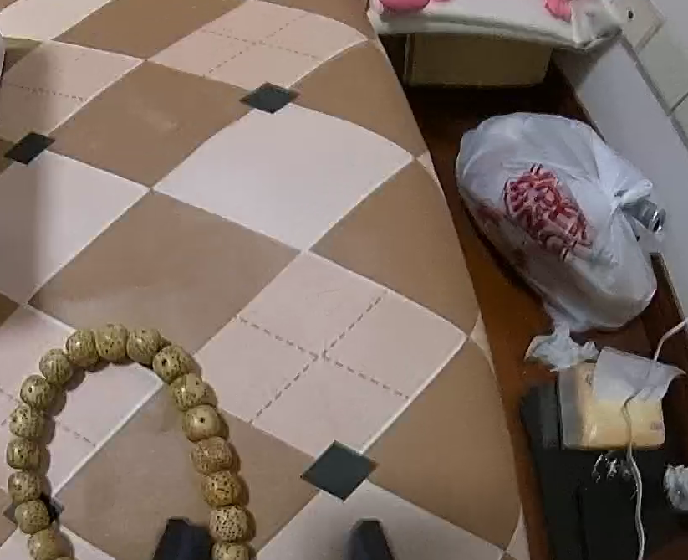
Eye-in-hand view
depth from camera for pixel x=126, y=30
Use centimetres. Estimated at 17.8 centimetres.
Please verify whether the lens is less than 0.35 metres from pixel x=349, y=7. yes
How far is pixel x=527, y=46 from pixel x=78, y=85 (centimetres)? ~64.3 centimetres
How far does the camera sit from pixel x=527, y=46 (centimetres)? Roughly 63.7 centimetres from the viewpoint.
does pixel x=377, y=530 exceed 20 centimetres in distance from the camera no
